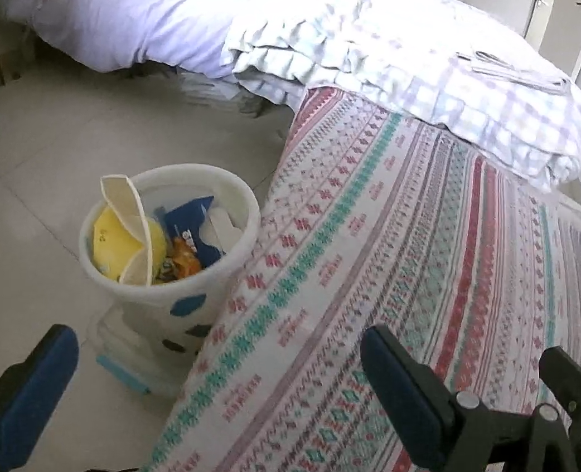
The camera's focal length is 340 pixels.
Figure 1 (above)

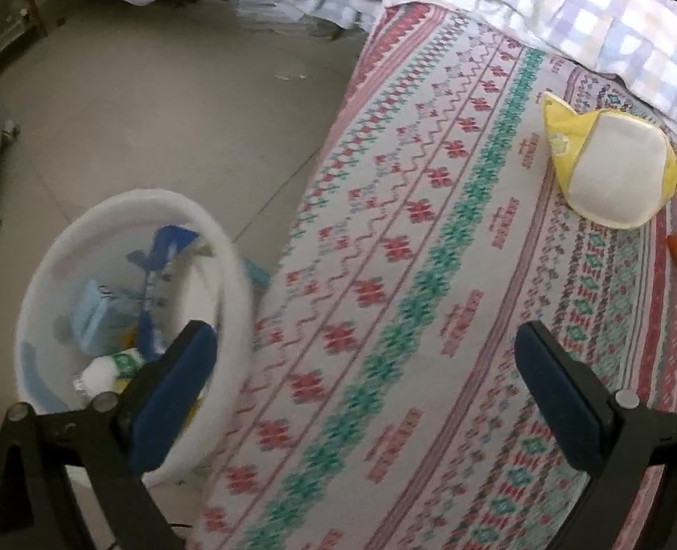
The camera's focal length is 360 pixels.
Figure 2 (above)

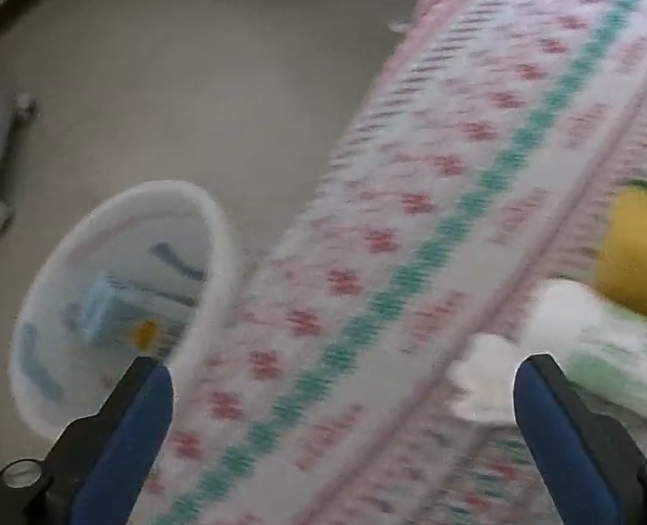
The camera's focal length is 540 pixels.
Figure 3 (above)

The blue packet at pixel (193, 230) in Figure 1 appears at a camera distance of 14.6 inches.
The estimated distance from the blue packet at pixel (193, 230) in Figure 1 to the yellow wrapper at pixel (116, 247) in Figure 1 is 3.6 inches.
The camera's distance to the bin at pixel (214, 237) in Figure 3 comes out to 11.7 inches.
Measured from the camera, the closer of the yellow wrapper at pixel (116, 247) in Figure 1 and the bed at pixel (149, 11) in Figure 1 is the yellow wrapper.
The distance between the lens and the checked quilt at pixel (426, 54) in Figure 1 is 18.7 inches.
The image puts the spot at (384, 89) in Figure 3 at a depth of 12.5 inches.
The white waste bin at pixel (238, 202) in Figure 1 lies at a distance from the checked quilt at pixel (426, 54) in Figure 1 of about 15.8 inches.
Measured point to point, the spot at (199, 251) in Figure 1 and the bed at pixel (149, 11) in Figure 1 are 28.6 inches apart.
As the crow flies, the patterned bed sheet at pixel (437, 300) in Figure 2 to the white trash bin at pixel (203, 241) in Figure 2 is 5.2 inches.
